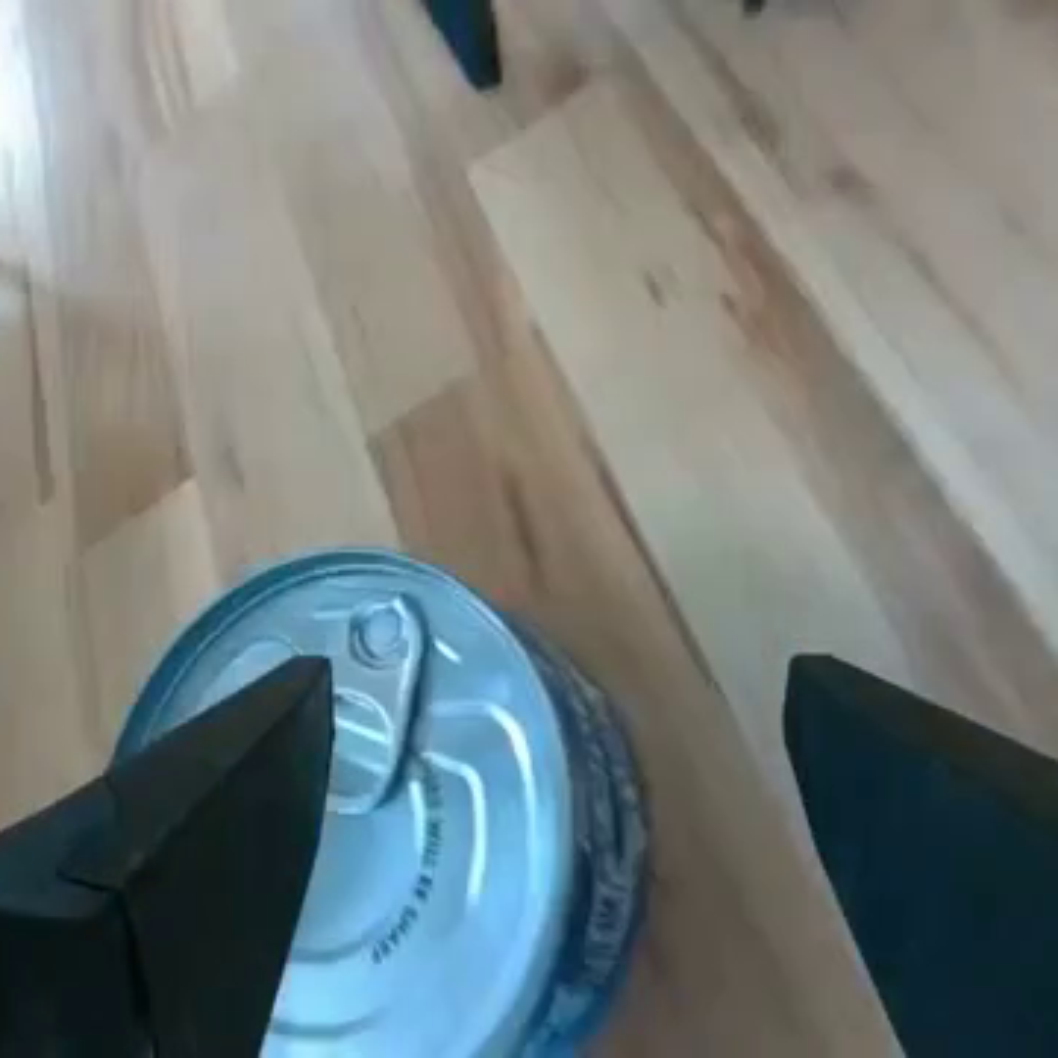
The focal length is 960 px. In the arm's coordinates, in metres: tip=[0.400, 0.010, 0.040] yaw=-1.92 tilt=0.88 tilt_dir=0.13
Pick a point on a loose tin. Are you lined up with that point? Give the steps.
Loose tin: at (421, 809)
Going straight down, the gripper lands at: (699, 766)
Error right in the image ≈ -0.026 m
Error up in the image ≈ -0.010 m
Image right, in the arm's axes = (cos(yaw), sin(yaw)) = (cos(-1.92), sin(-1.92)) = (-0.342, -0.940)
Image up, in the arm's axes = (-sin(yaw), cos(yaw)) = (0.940, -0.342)
Move = error right * image right + error up * image up = -0.026 * (-0.342, -0.940) + (-0.010) * (0.940, -0.342) = (-0.001, 0.028) m
Goal = tip + move = (0.400, 0.010) + (-0.001, 0.028) = (0.399, 0.038) m
Distance to move = sqrt((-0.001)^2 + 0.028^2) = 0.028 m
Lined up (within 0.02 m)? 0.028 >= 0.02, so no
